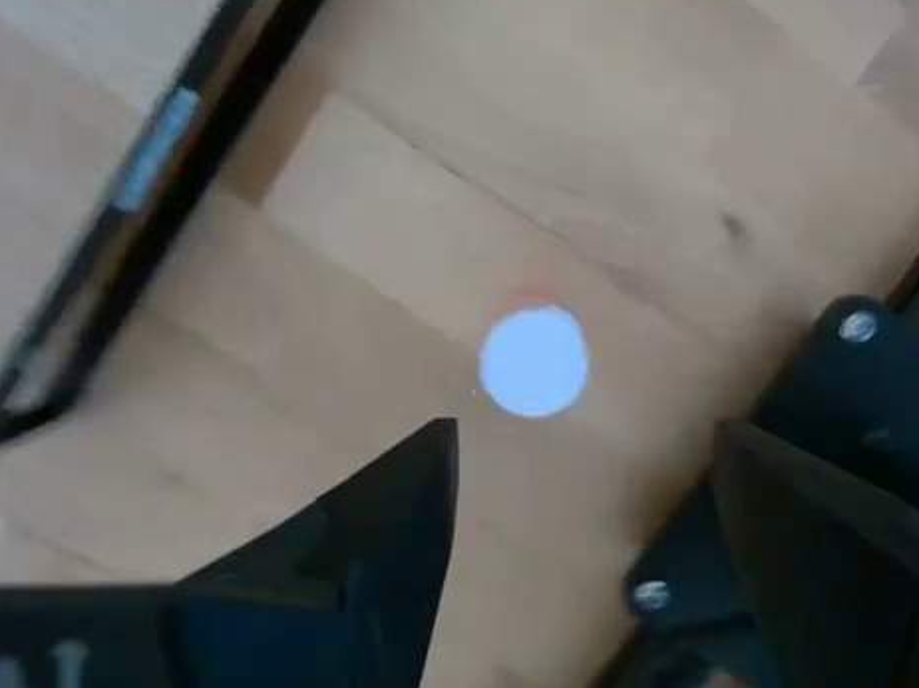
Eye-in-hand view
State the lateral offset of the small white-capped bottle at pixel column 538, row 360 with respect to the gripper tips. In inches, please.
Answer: 0.4 inches left
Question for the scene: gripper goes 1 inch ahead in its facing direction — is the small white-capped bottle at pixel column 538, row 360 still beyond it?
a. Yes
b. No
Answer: a. Yes
